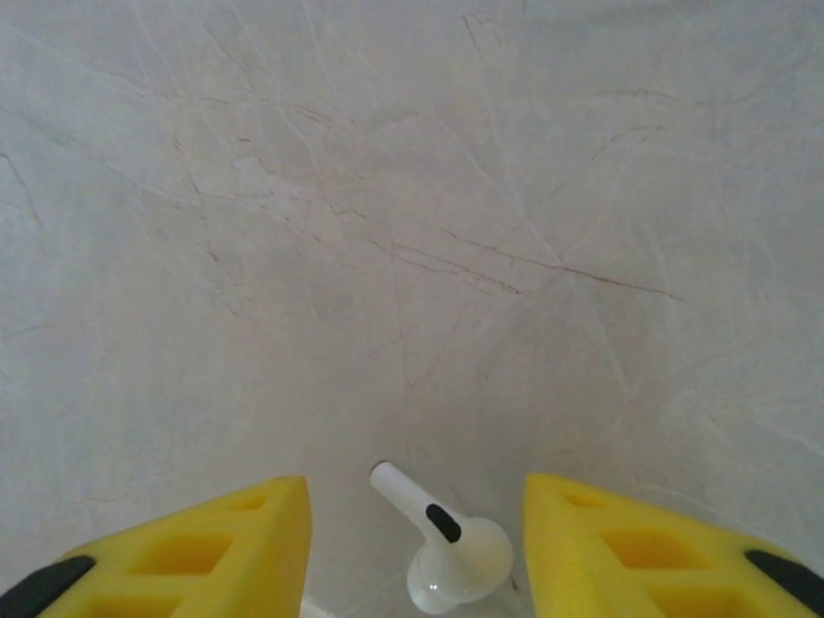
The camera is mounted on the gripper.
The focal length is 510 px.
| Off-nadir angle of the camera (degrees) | 17 deg |
